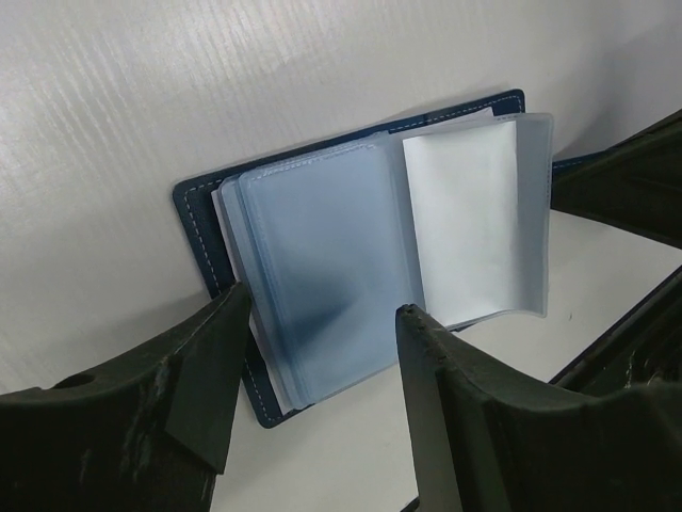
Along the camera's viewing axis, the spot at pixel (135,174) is 130 mm out.
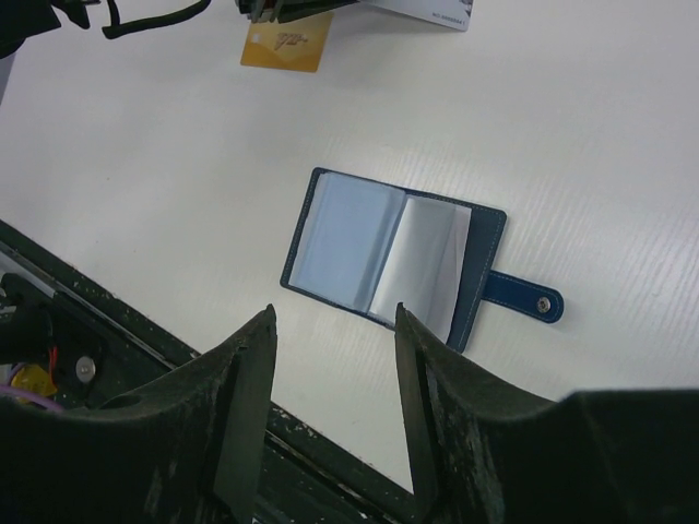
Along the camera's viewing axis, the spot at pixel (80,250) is 474 mm out.
